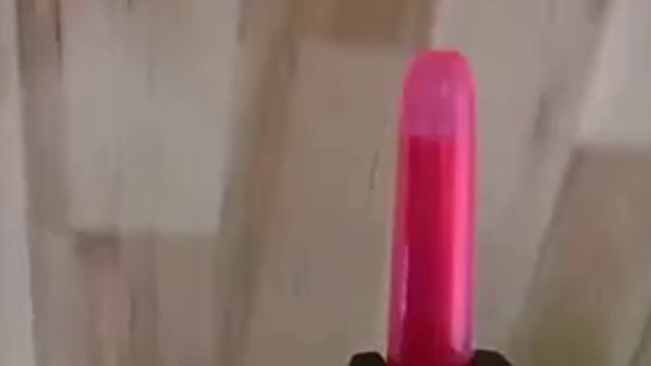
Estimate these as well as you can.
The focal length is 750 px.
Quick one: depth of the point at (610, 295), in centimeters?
Maybe 22.0 centimeters.
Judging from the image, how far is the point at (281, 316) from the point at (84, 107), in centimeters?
Roughly 7.3 centimeters in a straight line.
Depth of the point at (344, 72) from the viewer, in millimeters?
About 174 millimeters.
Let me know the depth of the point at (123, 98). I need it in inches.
About 6.6 inches.
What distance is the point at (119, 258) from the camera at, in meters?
0.183 meters.
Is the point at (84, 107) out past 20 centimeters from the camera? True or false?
false
